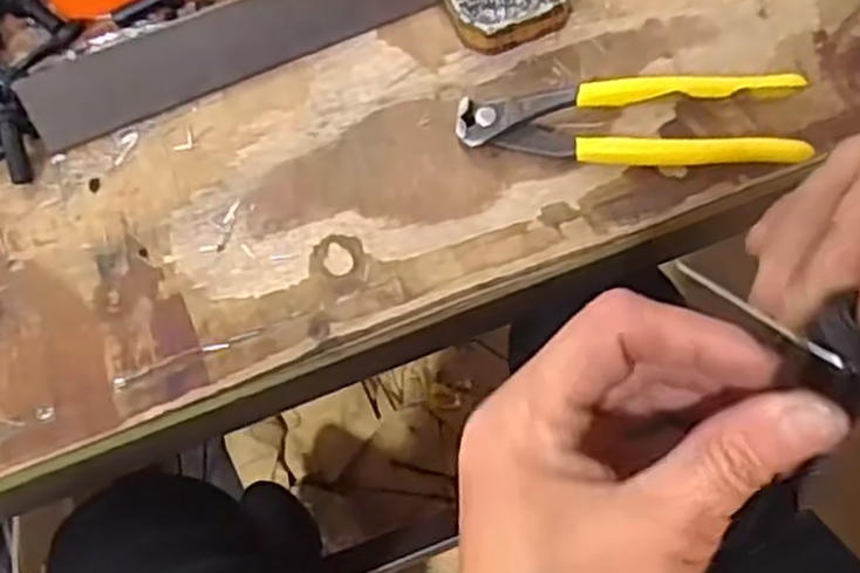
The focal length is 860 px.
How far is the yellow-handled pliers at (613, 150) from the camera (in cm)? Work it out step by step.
Edges: (465, 146), (806, 141)
True size across the line of sight ≈ 16.5 cm
Size in the image = √((806 − 465)² + (146 − 141)²) = 341 px
Distance from the camera = focal length × true size ÷ size in the image = 860 × 16.5 ÷ 341 = 41.6 cm
